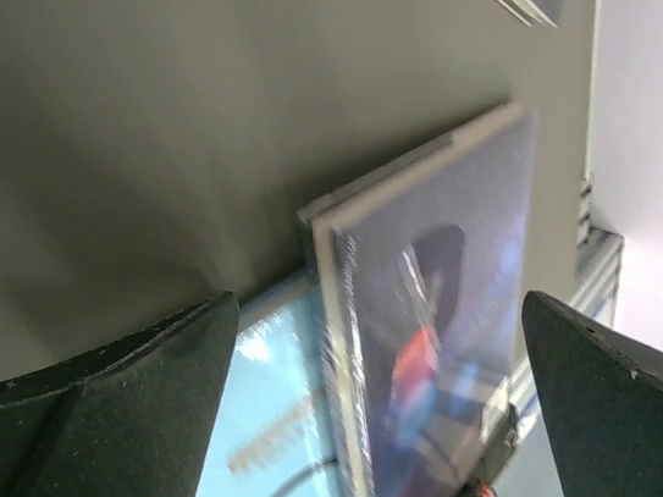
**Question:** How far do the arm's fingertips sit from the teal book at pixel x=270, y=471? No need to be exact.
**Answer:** Approx. 9 cm

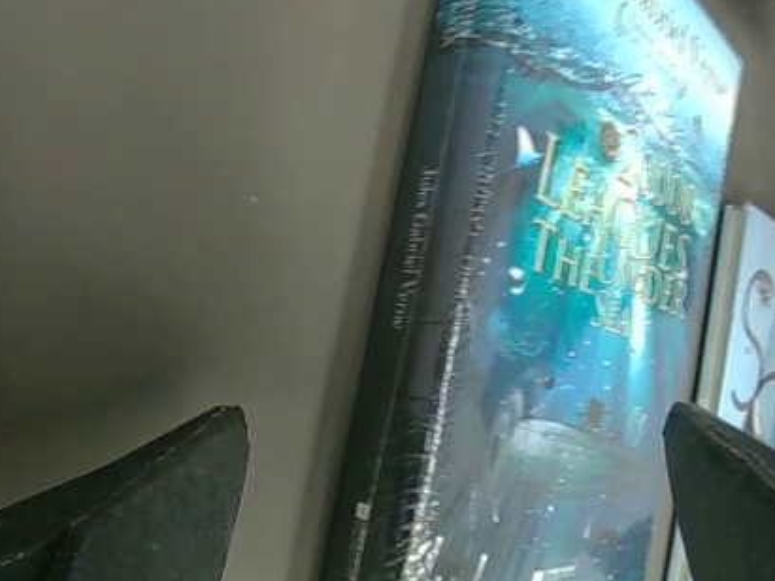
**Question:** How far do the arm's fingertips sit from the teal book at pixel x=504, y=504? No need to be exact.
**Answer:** Approx. 7 cm

